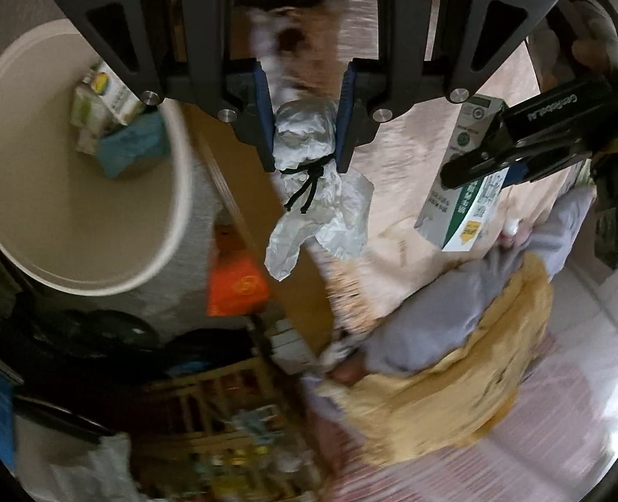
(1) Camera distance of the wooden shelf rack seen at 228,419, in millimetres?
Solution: Approx. 790 millimeters.
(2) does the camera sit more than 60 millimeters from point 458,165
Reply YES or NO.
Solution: YES.
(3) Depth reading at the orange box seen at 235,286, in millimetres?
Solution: Approx. 789 millimeters.
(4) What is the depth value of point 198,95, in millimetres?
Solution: Approx. 60 millimeters.
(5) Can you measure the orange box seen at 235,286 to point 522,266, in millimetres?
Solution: Approx. 873 millimeters.
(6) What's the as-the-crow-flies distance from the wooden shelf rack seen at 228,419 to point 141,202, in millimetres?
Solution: Approx. 885 millimeters.
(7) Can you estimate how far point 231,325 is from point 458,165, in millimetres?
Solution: Approx. 1129 millimeters.
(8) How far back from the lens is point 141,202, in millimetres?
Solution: Approx. 262 millimeters.
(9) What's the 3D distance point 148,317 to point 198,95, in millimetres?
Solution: Approx. 1100 millimeters.
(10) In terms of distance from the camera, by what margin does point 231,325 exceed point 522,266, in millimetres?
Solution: Approx. 555 millimeters.
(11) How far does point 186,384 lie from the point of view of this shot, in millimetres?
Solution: Approx. 896 millimeters.
